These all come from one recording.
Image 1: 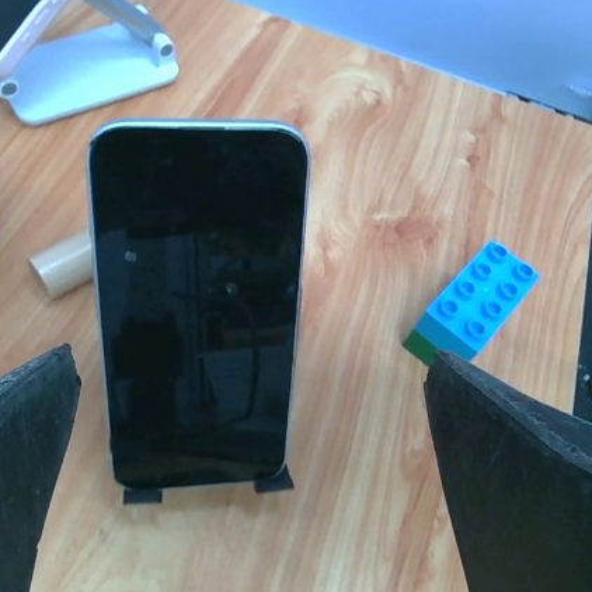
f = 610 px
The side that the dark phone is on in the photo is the left.
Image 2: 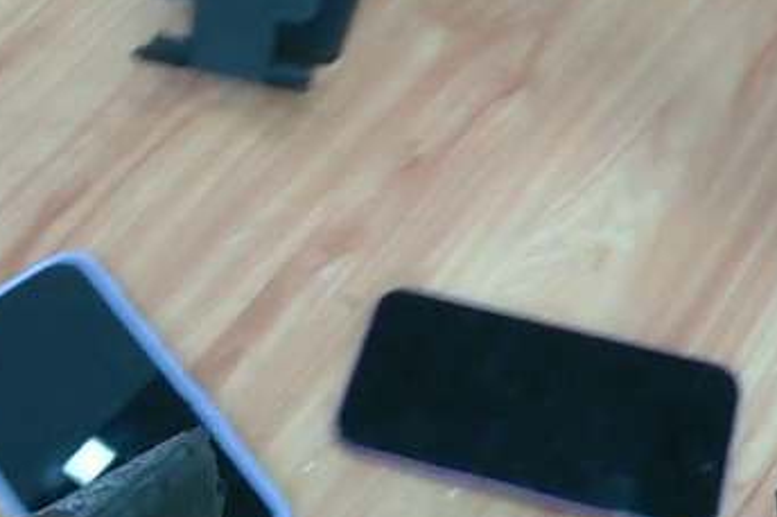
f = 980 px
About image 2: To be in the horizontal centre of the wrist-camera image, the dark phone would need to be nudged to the left.
